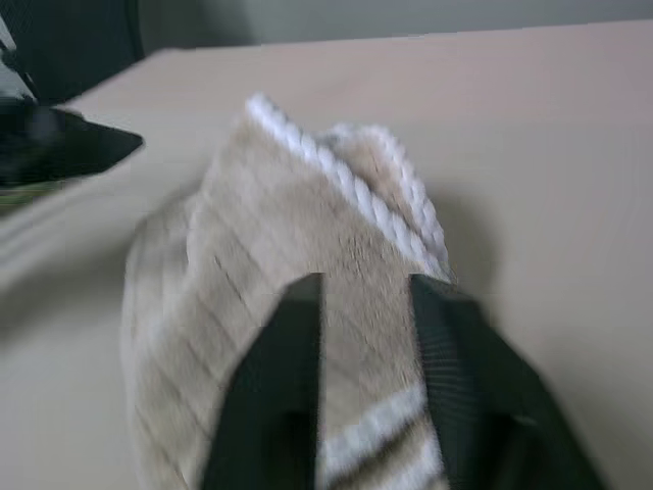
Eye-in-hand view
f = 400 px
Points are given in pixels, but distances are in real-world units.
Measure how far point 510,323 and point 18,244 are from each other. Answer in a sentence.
It comes to 0.353 m.

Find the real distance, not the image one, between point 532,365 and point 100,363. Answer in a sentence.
My estimate is 0.202 m.

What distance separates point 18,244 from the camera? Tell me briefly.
Somewhere near 0.316 m.

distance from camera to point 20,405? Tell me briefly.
Roughly 0.195 m.

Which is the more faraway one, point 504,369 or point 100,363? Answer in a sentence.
I'd go with point 100,363.

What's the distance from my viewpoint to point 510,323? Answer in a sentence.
I'd estimate 0.159 m.

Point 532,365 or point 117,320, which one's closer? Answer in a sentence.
Point 532,365 is the nearer one.

